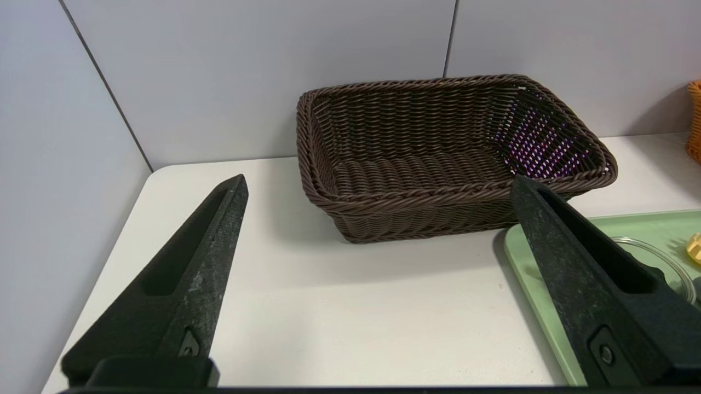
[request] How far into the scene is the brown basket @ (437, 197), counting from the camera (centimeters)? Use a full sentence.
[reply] The brown basket @ (437, 197) lies at roughly 30.0 cm from the camera.
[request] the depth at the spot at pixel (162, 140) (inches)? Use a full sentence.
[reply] The depth of the spot at pixel (162, 140) is 18.6 in.
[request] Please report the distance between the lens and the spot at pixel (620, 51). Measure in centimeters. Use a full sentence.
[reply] The distance from the camera to the spot at pixel (620, 51) is 43.2 cm.
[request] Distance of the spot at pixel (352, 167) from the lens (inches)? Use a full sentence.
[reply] Measured from the camera, the spot at pixel (352, 167) is 18.4 in away.
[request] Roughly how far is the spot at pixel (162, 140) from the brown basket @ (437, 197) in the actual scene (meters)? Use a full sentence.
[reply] Measured in 3D, the distance from the spot at pixel (162, 140) to the brown basket @ (437, 197) is 0.374 m.
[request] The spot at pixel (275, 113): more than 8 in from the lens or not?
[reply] yes
